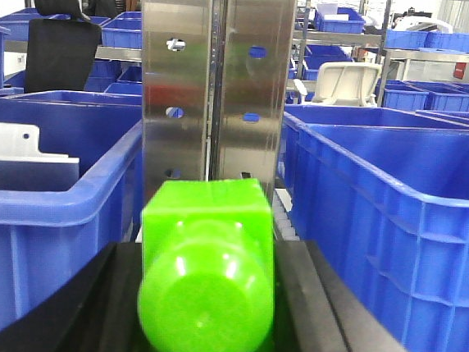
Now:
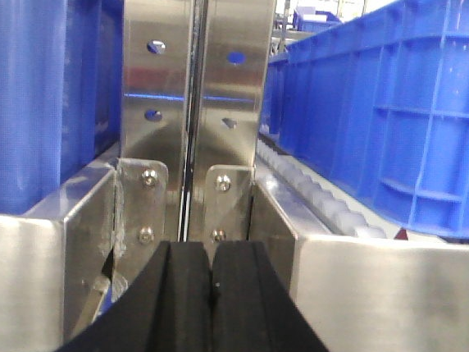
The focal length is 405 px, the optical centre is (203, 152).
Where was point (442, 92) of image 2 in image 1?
[419, 278]
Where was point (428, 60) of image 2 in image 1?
[407, 249]
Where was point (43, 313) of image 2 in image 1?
out of view
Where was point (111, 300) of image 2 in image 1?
out of view
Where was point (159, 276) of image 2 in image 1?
on the gripper
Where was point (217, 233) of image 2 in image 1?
out of view
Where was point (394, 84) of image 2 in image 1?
[382, 249]
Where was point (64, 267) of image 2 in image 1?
out of view
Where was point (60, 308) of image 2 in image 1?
out of view
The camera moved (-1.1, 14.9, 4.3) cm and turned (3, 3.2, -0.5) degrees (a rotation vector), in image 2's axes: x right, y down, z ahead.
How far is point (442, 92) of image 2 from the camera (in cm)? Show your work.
Same point in image 1: (419, 278)
Lens distortion: small
Corrected for the turn = (419, 278) rotated by (-3, -3.2, 0.5) degrees = (393, 300)
Shift in y = 300 − 92 = 208 px
Pixels from centre = 300 − 152 = 148 px
Depth = (focal length × move down − pixels from centre × move ahead) ÷ shift = (405 × 14.9 − 148 × 4.3) ÷ 208 = (6034.5 − 636.4) ÷ 208 = 5398.1 ÷ 208 = 26.0 cm
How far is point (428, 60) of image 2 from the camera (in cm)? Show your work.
Same point in image 1: (407, 249)
Lens distortion: small
Corrected for the turn = (407, 249) rotated by (-3, -3.2, 0.5) degrees = (381, 271)
Shift in y = 271 − 60 = 211 px
Pixels from centre = 271 − 152 = 119 px
Depth = (focal length × move down − pixels from centre × move ahead) ÷ shift = (405 × 14.9 − 119 × 4.3) ÷ 211 = (6034.5 − 511.7) ÷ 211 = 5522.8 ÷ 211 = 26.2 cm
